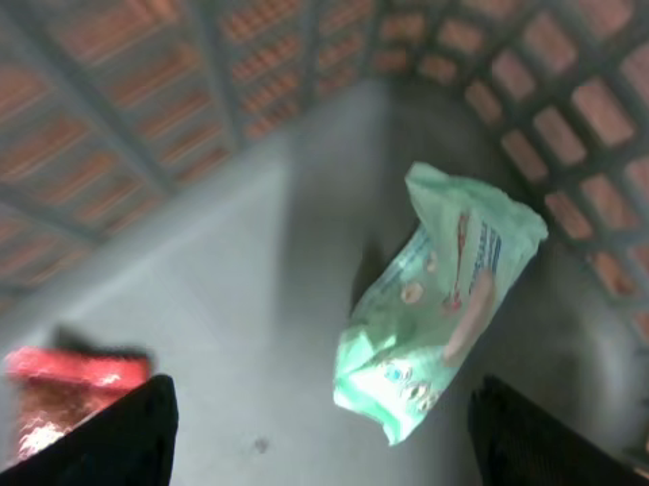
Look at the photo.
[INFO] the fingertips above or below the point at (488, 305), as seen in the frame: Below.
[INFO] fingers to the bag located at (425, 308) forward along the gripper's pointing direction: 3 in.
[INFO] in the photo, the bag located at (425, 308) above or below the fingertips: Above.
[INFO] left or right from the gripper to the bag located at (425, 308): Right.
